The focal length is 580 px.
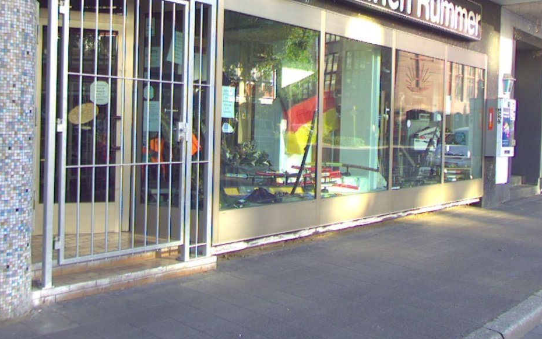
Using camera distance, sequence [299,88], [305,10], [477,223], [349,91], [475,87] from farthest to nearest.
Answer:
[475,87] > [477,223] > [349,91] > [299,88] > [305,10]

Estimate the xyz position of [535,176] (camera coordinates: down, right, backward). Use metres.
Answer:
(0.11, 5.92, -14.22)

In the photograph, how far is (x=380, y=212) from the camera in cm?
811

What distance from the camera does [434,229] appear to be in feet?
27.5

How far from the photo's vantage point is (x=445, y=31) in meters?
9.54

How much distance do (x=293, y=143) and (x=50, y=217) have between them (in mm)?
3561

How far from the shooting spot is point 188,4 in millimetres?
5138

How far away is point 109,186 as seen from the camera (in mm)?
4690

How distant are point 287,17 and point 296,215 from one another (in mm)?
2098

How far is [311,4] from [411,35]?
246 cm

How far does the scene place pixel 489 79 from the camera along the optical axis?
11.0 meters

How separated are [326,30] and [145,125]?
8.10ft

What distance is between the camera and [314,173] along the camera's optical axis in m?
7.41

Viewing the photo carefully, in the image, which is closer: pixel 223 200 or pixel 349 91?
pixel 223 200

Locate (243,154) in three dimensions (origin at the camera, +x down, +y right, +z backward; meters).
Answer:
(-0.19, -0.37, -7.68)

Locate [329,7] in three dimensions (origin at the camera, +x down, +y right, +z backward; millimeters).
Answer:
(-1844, 684, -6913)

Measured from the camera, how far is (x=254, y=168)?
7585 millimetres

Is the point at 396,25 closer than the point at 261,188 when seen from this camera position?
No

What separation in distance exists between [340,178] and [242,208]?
2.64 metres

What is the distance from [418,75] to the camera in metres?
11.4

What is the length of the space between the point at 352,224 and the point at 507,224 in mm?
2604

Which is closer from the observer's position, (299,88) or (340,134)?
(299,88)

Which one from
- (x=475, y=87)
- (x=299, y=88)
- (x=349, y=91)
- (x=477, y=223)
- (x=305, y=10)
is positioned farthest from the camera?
(x=475, y=87)
